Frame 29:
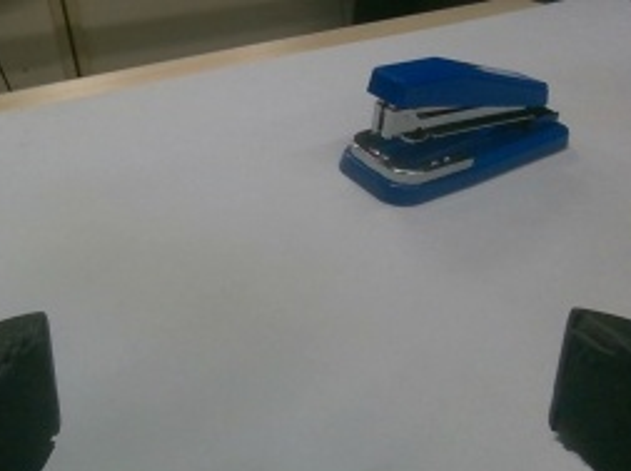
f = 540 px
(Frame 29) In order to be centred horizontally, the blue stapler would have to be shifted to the left.
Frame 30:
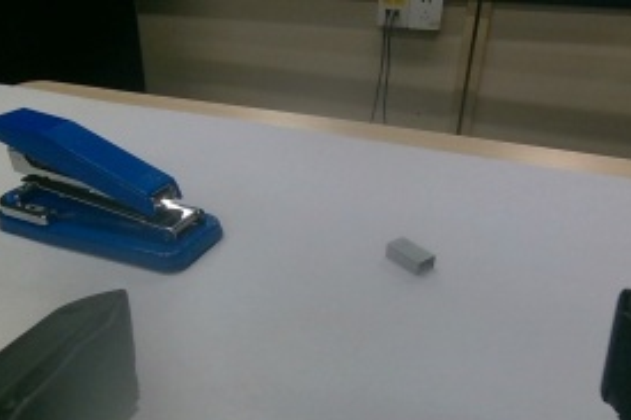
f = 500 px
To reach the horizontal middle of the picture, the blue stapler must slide right.
